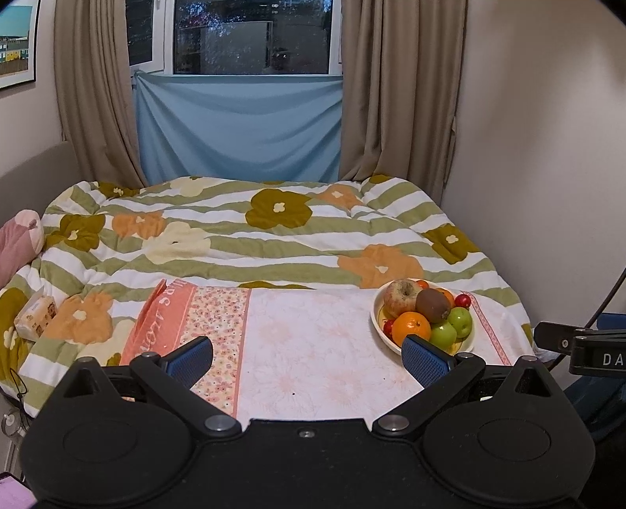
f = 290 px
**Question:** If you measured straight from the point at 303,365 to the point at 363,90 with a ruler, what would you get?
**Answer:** Approx. 4.2 ft

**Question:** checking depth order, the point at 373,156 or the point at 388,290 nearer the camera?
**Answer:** The point at 388,290

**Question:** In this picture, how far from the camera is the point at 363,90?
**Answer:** Approx. 4.0 ft

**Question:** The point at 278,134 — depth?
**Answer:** Approx. 5.0 ft

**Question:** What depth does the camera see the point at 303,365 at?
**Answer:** Approx. 1.4 ft

